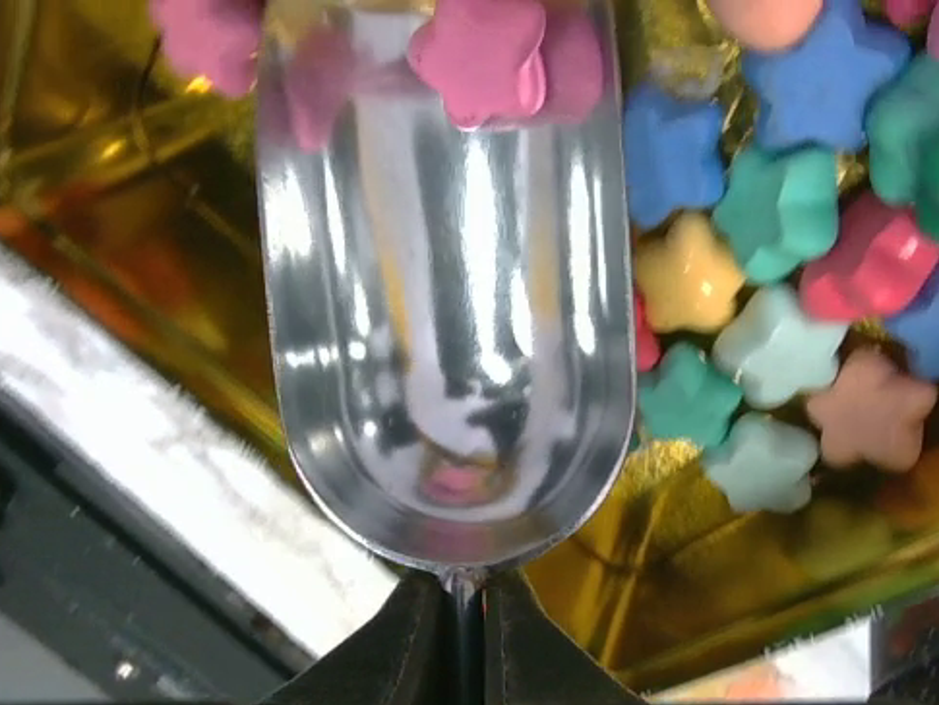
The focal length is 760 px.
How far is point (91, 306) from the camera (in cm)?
15.0
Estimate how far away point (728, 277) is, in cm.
13.8
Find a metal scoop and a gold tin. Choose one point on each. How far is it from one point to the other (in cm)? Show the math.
Metal scoop: pixel (448, 266), depth ≈ 11.7 cm
Gold tin: pixel (134, 204), depth ≈ 16.0 cm
Offset in the image plane ≈ 7.4 cm
Depth offset = 16.0 - 11.7 = 4.3 cm
Straight-line distance = √(offset in the image plane² + depth offset²) = √(7.4² + 4.3²) = 8.6 cm
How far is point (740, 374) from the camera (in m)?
0.15
